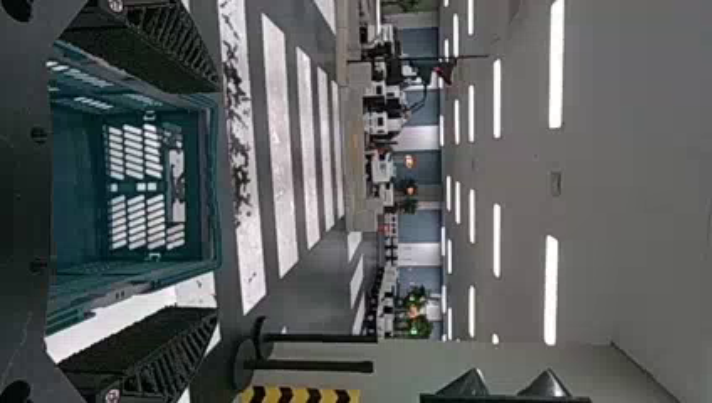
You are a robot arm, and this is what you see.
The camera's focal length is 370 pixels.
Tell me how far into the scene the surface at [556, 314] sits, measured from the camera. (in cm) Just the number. 386.0
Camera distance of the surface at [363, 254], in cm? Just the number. 901.8
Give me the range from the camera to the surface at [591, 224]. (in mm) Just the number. 3119
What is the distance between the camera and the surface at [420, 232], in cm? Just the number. 1375.9
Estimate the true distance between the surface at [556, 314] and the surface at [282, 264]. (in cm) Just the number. 293.0
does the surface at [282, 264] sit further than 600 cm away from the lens No.
